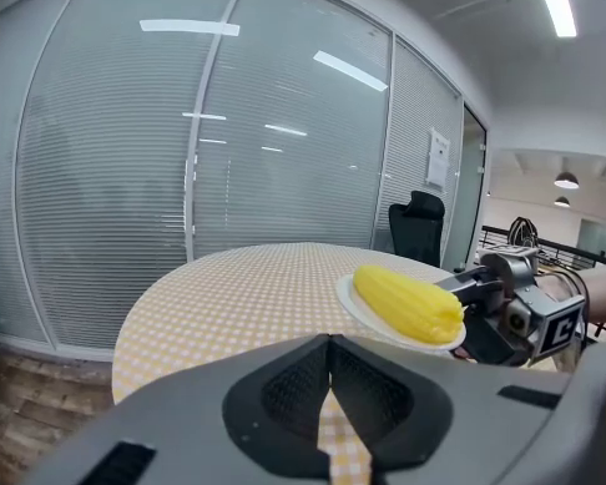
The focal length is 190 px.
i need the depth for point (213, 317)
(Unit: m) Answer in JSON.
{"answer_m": 0.31}
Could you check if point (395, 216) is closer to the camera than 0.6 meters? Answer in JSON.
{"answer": false}
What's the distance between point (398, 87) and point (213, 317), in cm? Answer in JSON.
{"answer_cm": 165}
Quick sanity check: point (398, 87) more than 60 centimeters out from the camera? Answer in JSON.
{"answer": true}
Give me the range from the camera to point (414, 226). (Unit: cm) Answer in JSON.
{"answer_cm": 111}
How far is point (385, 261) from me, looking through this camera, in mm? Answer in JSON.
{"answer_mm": 736}
